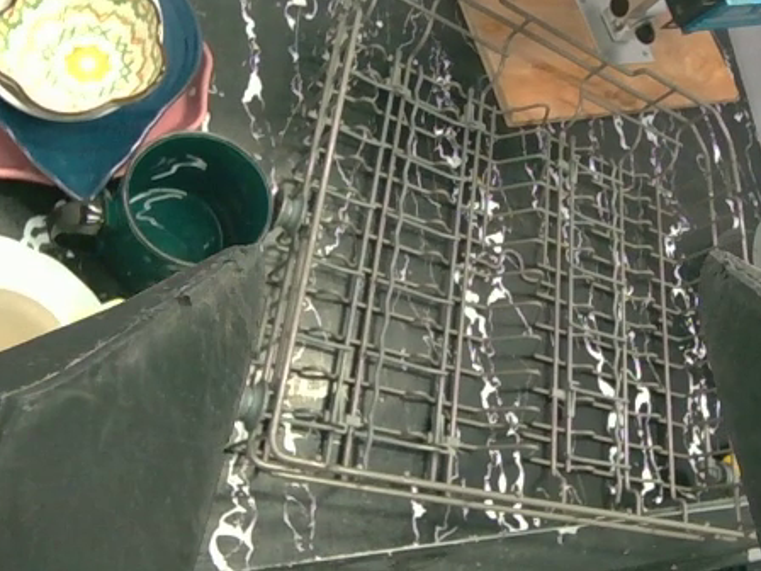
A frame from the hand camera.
How far does the arm still need to advance before the fingertips are even with the bowl at column 45, row 43? A rough figure will do.
Approx. 272 millimeters
How far do I need to slide sideways to line up with the dark teal mug? A rough figure will do.
207 millimeters left
How far does the hand need to go straight ahead to be even with the dark teal mug? A rough figure will do.
Approx. 224 millimeters
Horizontally speaking, is the bowl at column 45, row 43 right of the tool tip?
No
